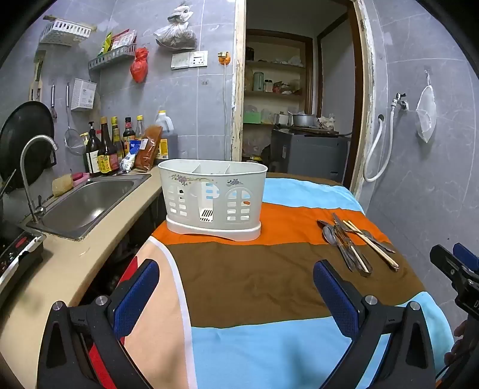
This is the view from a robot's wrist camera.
> Looking at the picture, what's the actual width of the white plastic utensil holder?
17 cm
> Estimate the distance that separates the striped cloth seen at (254, 284) and the steel sink seen at (86, 203).
77 cm
